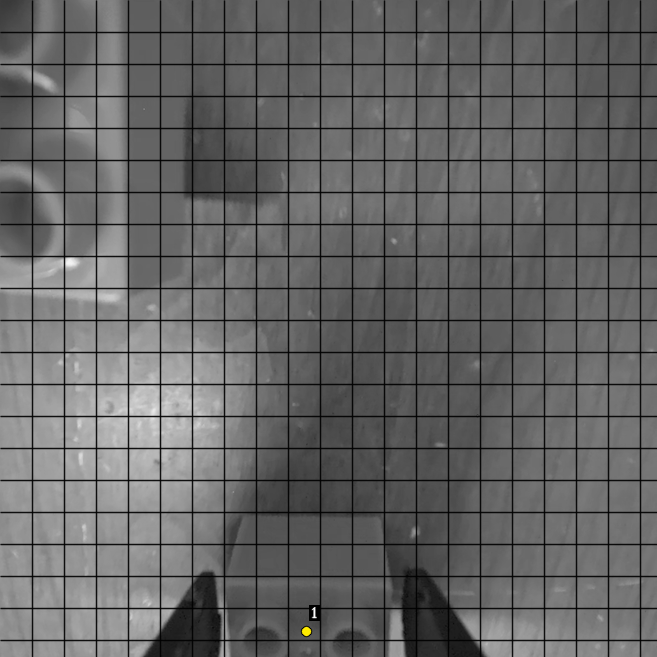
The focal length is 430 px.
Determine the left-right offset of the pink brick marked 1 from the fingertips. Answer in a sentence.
Compared with the fingertips, the pink brick marked 1 sits off to the side by 2 millimetres left.

